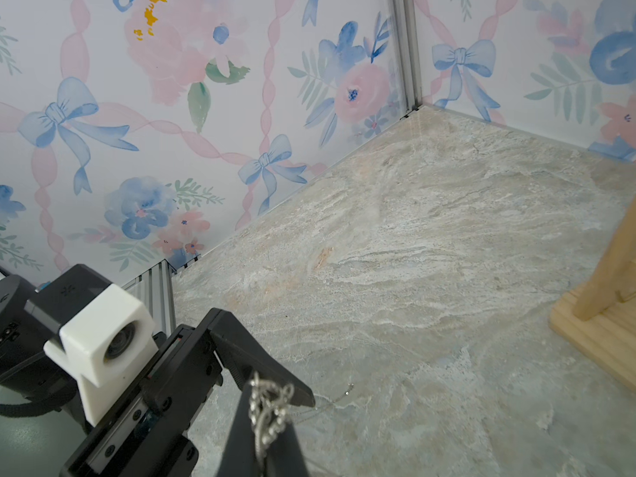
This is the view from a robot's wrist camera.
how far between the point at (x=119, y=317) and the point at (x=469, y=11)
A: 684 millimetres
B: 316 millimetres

A

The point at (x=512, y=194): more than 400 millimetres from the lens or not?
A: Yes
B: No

A

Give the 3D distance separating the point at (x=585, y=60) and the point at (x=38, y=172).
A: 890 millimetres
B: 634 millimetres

A

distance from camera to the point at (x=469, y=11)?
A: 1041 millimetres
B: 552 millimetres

B

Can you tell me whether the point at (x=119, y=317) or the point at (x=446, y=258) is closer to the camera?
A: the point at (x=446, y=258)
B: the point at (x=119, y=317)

B

